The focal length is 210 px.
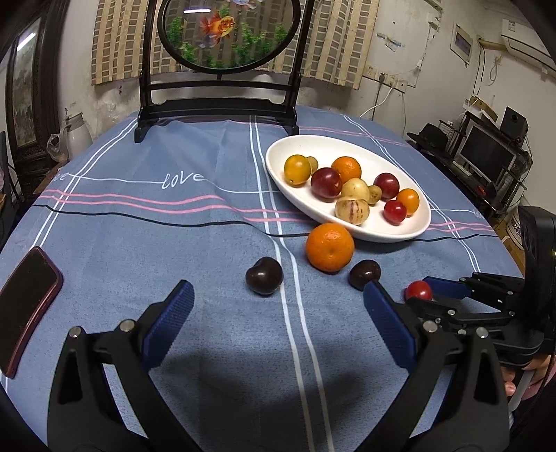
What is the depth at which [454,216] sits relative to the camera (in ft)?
1.00

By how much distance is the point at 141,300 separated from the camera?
13.8cm

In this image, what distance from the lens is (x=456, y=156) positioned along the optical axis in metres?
1.13

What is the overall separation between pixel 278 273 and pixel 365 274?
0.08 metres

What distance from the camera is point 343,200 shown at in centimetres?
22.3

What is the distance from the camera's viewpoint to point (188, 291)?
0.10 metres

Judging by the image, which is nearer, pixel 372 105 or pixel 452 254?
pixel 452 254

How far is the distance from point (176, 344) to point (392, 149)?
1.887 ft

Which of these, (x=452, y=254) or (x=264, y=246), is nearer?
(x=264, y=246)

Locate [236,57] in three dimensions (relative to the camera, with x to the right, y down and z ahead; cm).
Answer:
(-8.8, -34.5, 34.8)

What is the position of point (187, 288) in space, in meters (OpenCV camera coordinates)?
(-0.048, 0.036, 0.101)

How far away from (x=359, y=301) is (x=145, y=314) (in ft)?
0.55

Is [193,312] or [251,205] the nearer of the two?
[193,312]

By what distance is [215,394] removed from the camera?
99mm

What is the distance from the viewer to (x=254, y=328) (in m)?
0.14

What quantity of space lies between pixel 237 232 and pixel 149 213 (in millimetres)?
107

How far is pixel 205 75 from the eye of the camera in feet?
2.67
